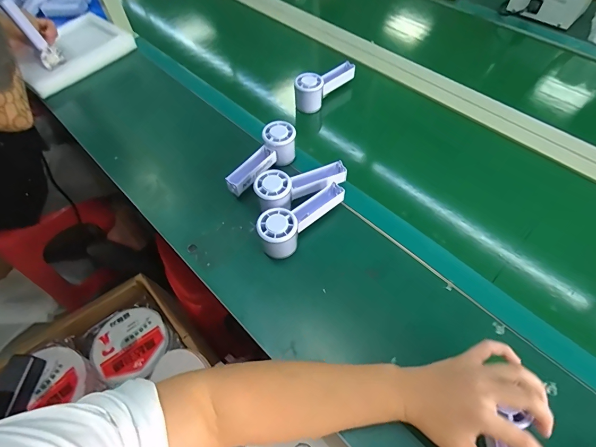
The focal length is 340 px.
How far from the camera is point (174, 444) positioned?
0.316m

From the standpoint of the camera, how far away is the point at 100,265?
1.143 metres

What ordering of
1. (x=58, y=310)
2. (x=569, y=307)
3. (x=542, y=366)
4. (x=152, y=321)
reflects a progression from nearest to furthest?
(x=542, y=366), (x=569, y=307), (x=152, y=321), (x=58, y=310)

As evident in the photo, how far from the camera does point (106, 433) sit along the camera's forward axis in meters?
0.263

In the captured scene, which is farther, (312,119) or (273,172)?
(312,119)

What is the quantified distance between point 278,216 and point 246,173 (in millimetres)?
130

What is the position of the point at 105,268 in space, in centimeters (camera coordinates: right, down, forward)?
(-65.5, 15.5, 116.0)

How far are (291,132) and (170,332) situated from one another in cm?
66.1

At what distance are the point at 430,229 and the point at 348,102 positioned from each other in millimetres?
398

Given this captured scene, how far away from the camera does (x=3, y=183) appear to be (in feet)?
2.903

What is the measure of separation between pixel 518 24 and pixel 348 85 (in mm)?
535

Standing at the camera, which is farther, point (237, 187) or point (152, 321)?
point (152, 321)

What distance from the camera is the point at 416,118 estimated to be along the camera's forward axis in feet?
2.739

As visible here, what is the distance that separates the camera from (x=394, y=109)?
32.70 inches

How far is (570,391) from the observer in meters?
0.402

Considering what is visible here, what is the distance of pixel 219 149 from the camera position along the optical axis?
3.418ft

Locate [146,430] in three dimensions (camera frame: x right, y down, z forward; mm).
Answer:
(-127, 173, 285)

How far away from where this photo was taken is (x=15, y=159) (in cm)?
85.5

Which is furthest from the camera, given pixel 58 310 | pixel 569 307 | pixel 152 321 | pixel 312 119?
pixel 58 310

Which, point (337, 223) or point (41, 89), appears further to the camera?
point (41, 89)

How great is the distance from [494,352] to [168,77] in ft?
3.117

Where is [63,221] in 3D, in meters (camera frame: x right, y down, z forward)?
(-0.679, -0.007, 0.984)

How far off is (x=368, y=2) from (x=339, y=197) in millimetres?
2015
